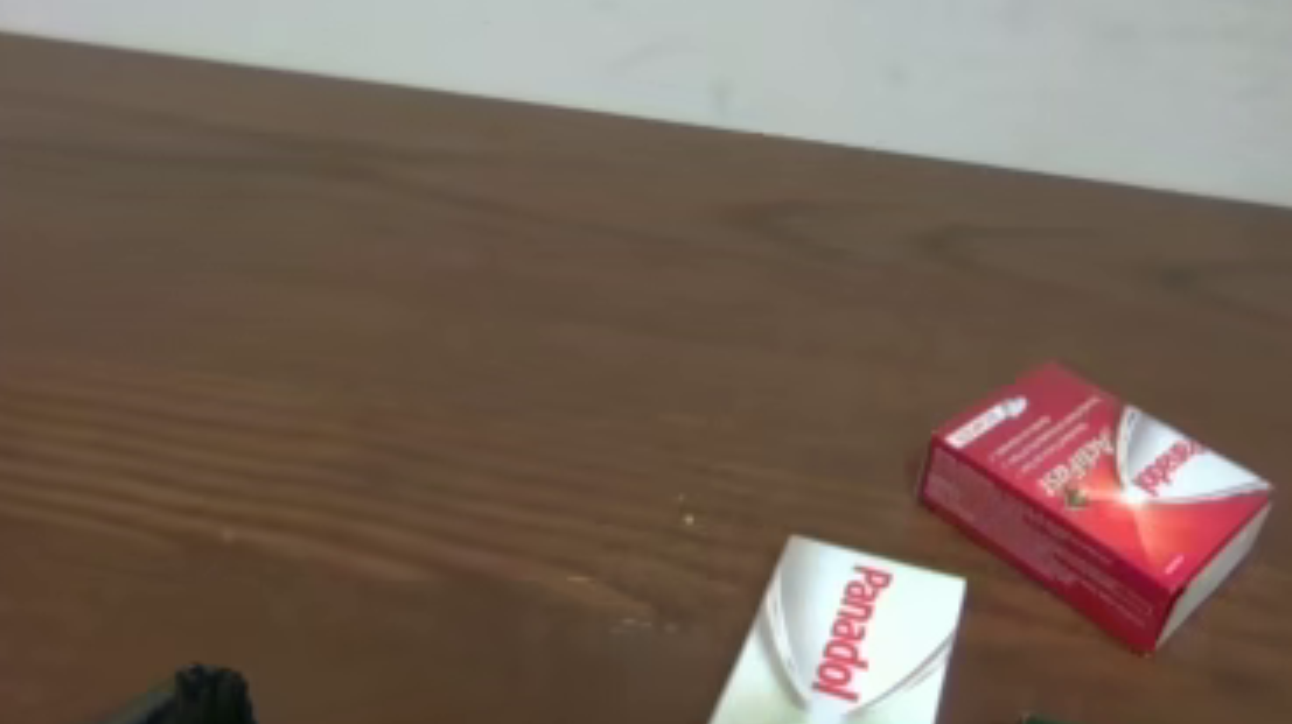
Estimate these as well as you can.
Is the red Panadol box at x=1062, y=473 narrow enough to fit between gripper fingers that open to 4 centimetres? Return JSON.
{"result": false}
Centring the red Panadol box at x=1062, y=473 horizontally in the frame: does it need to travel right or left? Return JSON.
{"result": "left"}
